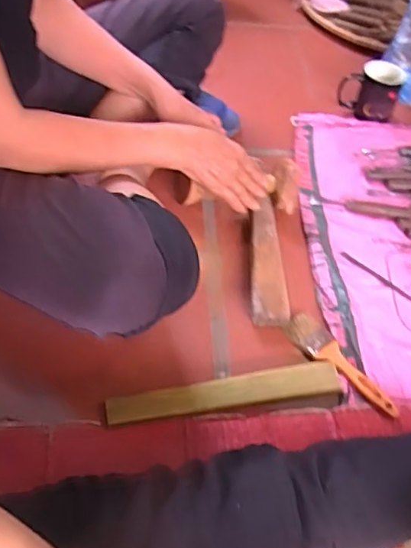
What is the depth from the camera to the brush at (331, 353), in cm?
71.2
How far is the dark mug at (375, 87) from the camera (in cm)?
107.9
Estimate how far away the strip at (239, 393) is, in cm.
66.5
